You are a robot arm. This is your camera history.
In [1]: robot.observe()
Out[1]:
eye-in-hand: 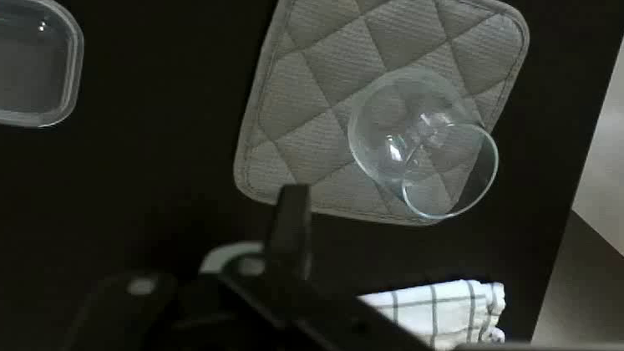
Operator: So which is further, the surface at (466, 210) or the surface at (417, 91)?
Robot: surface at (466, 210)
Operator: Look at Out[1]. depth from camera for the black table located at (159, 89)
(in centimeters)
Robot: 44.3
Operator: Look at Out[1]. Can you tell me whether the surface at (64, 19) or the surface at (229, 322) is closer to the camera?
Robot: surface at (229, 322)
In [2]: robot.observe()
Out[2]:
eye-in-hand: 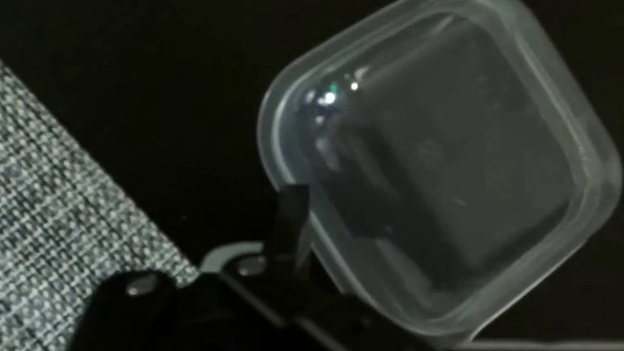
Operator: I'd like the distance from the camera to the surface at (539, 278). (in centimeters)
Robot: 17.8
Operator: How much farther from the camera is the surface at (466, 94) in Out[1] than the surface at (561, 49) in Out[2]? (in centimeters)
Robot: 29.2
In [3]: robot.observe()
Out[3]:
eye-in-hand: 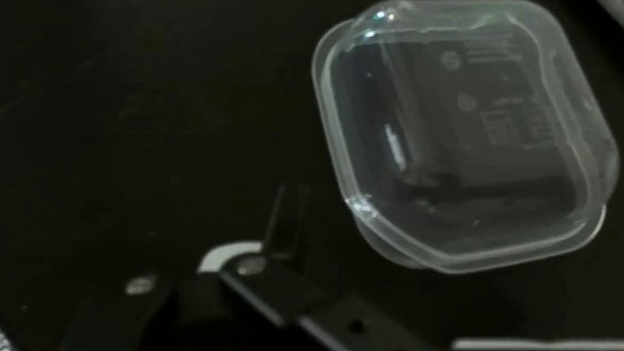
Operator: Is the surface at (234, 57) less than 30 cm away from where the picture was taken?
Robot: Yes.
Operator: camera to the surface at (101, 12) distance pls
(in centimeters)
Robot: 19.2
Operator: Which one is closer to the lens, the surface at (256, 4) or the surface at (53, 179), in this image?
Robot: surface at (53, 179)
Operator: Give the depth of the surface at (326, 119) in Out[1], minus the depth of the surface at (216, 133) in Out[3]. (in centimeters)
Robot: 28.9
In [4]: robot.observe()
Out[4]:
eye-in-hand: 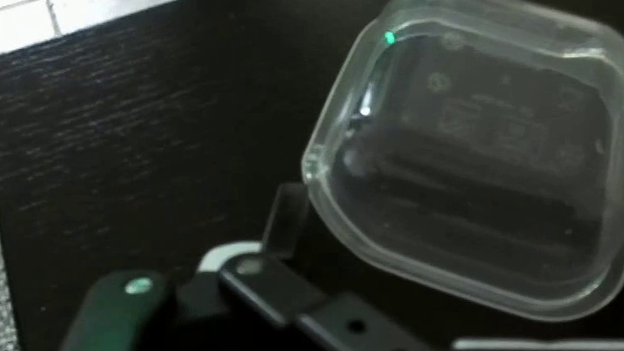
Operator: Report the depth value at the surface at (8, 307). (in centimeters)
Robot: 16.0
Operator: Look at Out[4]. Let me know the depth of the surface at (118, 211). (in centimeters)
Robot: 17.3
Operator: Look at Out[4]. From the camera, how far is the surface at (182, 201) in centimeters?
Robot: 17.5
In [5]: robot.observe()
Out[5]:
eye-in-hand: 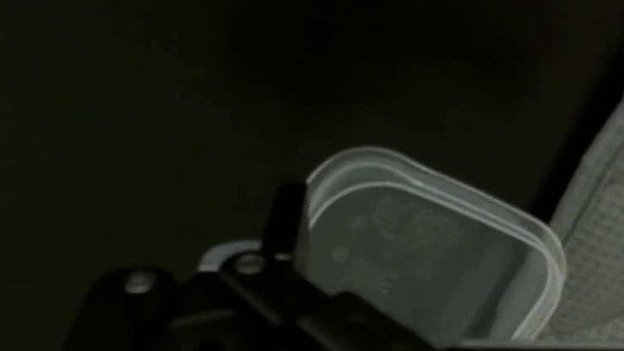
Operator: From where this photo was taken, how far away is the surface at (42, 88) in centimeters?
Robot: 18.9
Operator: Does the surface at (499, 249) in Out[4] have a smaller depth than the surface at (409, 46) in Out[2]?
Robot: Yes.
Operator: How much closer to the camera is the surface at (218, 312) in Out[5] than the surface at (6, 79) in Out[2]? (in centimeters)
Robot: 4.5
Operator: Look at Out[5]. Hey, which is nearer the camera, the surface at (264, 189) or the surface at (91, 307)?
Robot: surface at (91, 307)
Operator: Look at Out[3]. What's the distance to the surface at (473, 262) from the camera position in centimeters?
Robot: 17.7
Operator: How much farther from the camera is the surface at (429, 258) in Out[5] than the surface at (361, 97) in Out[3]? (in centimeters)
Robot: 4.0
